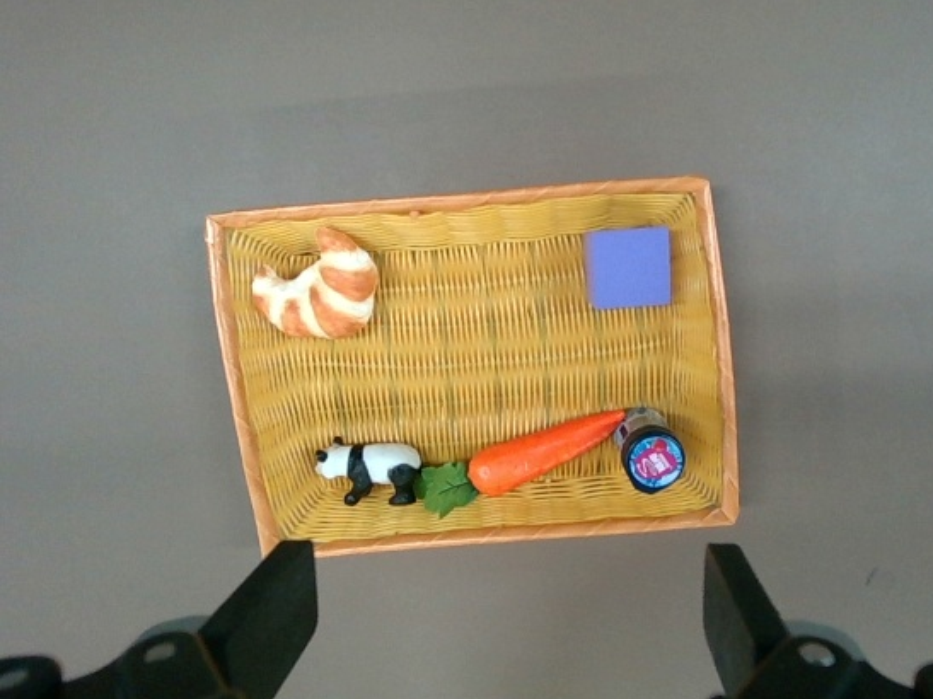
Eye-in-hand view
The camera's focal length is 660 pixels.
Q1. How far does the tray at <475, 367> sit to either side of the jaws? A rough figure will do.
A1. 6 cm left, approximately.

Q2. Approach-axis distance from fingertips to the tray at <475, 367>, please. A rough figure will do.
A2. That'd be 42 cm.

